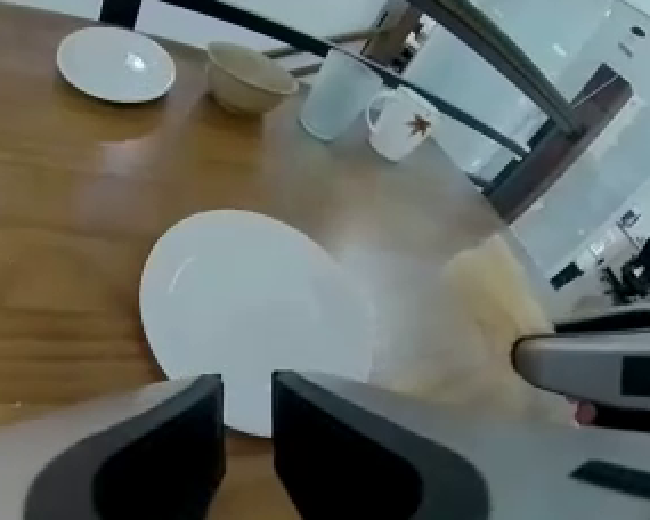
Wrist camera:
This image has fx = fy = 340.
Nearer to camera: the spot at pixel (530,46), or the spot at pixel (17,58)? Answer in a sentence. That would be the spot at pixel (17,58).
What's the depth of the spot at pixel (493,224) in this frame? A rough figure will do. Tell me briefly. Somewhere near 60cm.
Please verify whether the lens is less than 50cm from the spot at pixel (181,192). Yes.
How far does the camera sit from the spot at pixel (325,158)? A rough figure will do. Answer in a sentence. It's roughly 40cm from the lens.
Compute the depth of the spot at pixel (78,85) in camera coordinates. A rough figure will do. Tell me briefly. Roughly 22cm.
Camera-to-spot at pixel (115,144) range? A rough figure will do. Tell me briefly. Around 23cm.
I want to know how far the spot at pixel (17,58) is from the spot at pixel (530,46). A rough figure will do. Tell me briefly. About 434cm, straight-line.
